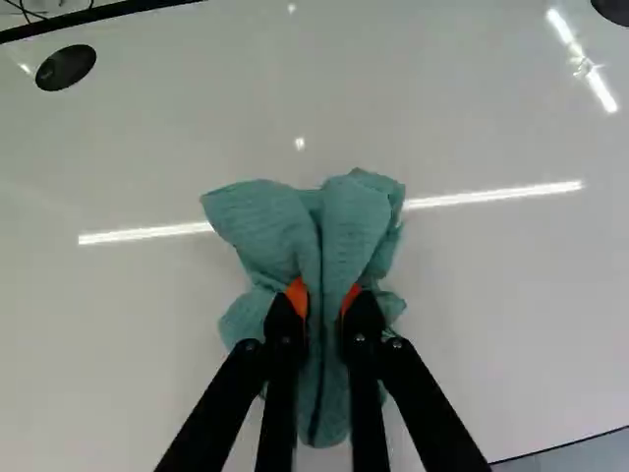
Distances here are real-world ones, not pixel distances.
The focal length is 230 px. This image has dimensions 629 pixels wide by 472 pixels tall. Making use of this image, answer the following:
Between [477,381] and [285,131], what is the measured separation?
11.61 inches

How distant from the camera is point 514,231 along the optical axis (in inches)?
8.62

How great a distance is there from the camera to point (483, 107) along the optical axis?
0.262 metres

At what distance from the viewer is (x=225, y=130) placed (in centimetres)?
26.2

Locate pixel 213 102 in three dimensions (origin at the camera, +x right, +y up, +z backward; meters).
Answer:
(-0.129, 0.167, -0.274)

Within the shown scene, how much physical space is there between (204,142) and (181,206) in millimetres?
79

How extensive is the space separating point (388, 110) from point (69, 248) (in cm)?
35.9

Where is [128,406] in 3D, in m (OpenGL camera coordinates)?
(-0.155, -0.128, -0.182)

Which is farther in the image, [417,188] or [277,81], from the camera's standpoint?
[277,81]

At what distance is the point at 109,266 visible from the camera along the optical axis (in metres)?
0.217

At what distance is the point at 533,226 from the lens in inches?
8.66

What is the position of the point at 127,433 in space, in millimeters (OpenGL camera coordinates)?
(-152, -146, -176)

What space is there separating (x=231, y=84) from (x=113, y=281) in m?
0.252

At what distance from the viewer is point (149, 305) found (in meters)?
0.206

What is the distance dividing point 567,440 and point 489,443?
6.3 cm

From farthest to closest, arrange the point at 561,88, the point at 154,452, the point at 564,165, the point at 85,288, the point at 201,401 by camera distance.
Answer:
the point at 561,88
the point at 564,165
the point at 85,288
the point at 154,452
the point at 201,401

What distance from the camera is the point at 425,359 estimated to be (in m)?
0.189

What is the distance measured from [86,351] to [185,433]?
0.187 meters

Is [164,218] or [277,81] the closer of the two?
[164,218]

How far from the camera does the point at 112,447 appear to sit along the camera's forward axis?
173 millimetres

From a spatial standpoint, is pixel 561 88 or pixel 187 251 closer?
pixel 187 251

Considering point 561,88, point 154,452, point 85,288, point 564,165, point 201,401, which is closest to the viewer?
point 201,401

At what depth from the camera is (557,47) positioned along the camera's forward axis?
289 millimetres
